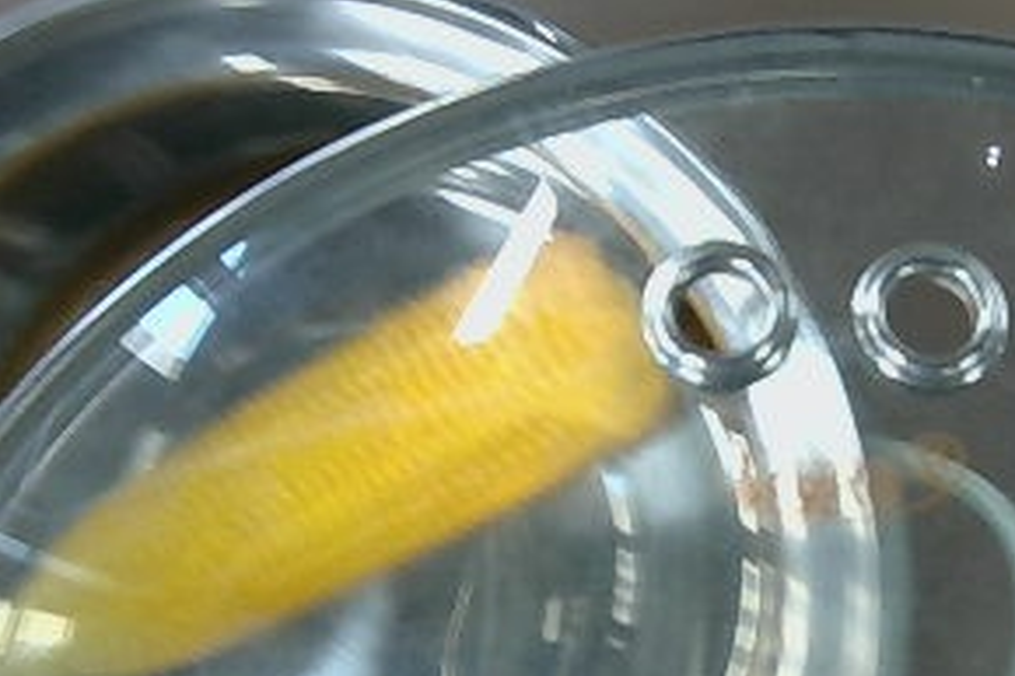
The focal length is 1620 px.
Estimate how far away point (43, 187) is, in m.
0.38
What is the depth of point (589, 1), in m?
0.46
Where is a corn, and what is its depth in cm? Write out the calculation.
Pixel: (411, 436)
Endpoints: (2, 649), (636, 313)
Apparent size = sqrt((636 - 2)**2 + (649 - 313)**2) = 718 px
Actual size ~ 8.9 cm
Depth = focal length * actual size / apparent size = 1620 * 8.9 / 718 = 20.1 cm
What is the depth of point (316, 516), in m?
0.22
